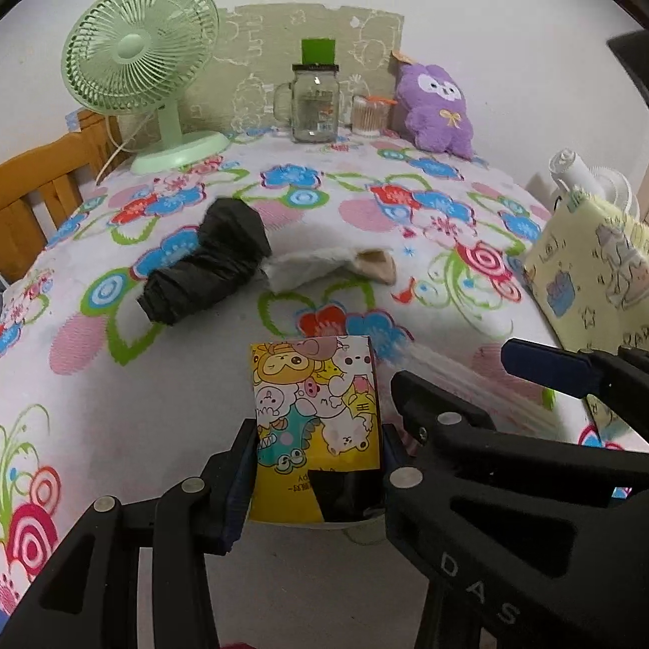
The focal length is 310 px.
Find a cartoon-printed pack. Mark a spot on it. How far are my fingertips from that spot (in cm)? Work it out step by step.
Where the fingertips would meet: pixel (316, 429), depth ≈ 13.1 cm
Cartoon-printed pack: pixel (314, 386), depth ≈ 11.0 cm
Ahead = object depth − fingertip depth = 11.0 − 13.1 = -2.1 cm
Right of the fingertips ≈ -0.1 cm
Down from the fingertips ≈ -2.1 cm
Total distance = √(ahead² + right² + down²) = √((-2.1)² + (-0.1)² + (-2.1)²) = 3.0 cm
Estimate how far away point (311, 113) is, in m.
0.364
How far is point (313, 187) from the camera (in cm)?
29.5
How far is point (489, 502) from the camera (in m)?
0.046
